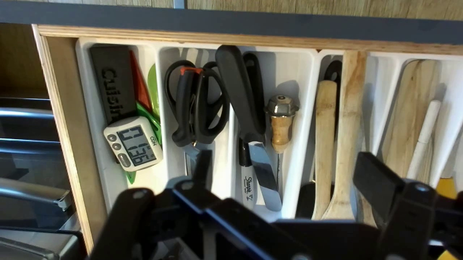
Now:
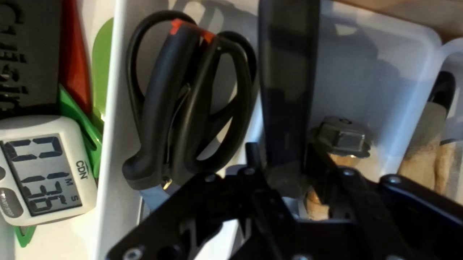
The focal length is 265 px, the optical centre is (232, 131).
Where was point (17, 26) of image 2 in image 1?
[114, 78]
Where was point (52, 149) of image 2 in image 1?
[138, 132]
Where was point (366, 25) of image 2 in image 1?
[277, 51]
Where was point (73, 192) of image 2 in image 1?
[151, 152]
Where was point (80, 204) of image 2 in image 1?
[155, 158]
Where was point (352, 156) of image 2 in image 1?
[283, 116]
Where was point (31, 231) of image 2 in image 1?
[134, 174]
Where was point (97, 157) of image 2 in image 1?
[159, 133]
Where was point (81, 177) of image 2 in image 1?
[153, 144]
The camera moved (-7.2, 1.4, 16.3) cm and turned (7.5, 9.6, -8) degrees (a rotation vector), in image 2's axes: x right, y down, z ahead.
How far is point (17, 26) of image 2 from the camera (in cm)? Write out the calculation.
Same point in image 1: (114, 78)
Lens distortion: small
Corrected for the turn = (114, 78) rotated by (-7.5, -9.6, 8) degrees = (67, 90)
Shift in y = 90 - 26 = 64 px
Pixels from centre = 90 - 131 = -41 px
Depth = (focal length · move down - pixels from centre · move ahead) / shift = (265 · 1.4 - (-41) · 16.3) / 64 = (371 - (-668.3)) / 64 = 1039.3 / 64 = 16.2 cm
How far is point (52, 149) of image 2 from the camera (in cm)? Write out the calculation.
Same point in image 1: (138, 132)
Lens distortion: small
Corrected for the turn = (138, 132) rotated by (-7.5, -9.6, 8) degrees = (82, 151)
Shift in x = 82 - 52 = 30 px
Pixels from centre = 82 - 232 = -150 px
Depth = (focal length · move right - pixels from centre · move ahead) / shift = (265 · (-7.2) - (-150) · 16.3) / 30 = (-1908 - (-2445)) / 30 = 537 / 30 = 17.9 cm
